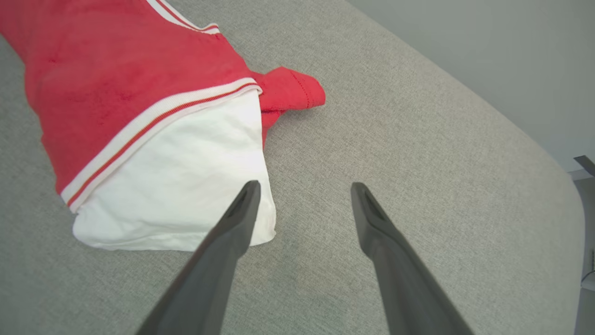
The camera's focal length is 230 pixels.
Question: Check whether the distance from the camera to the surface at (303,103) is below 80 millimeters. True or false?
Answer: False.

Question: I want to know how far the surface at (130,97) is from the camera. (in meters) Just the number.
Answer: 0.147

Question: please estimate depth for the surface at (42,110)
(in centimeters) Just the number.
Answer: 14.2

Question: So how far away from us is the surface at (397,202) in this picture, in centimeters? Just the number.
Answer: 21.6

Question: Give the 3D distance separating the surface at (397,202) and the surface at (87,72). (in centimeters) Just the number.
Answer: 26.0

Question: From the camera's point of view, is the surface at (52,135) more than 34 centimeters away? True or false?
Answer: False.

